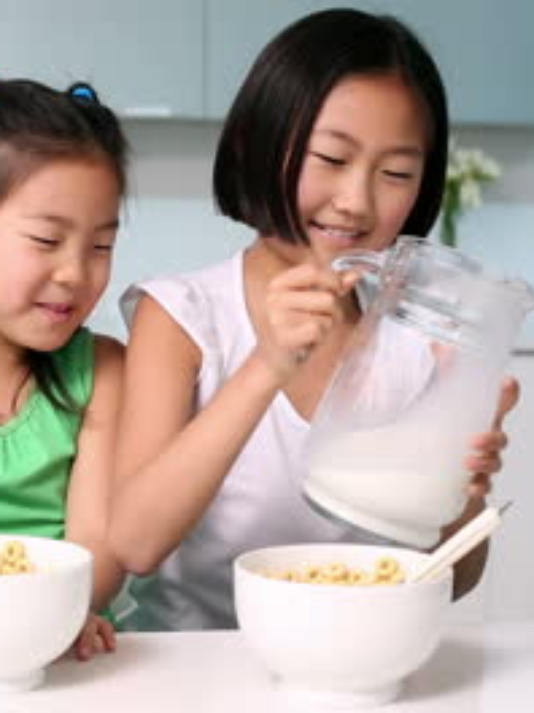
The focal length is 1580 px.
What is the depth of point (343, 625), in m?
0.930
